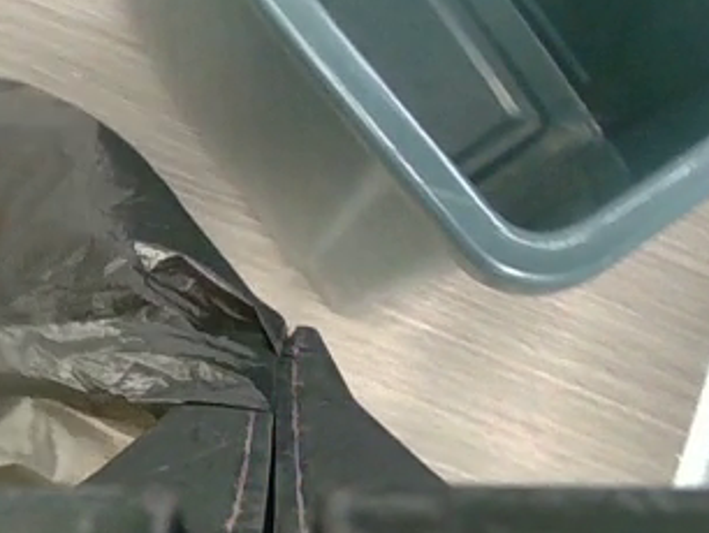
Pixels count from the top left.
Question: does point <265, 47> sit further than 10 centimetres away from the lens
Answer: Yes.

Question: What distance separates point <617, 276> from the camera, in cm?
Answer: It's about 57.2 centimetres away.

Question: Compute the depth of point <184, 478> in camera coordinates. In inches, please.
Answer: Close to 3.3 inches.

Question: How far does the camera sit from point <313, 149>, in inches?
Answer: 11.3 inches or so.

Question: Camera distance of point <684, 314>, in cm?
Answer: About 57.5 centimetres.

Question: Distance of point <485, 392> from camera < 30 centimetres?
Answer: No.

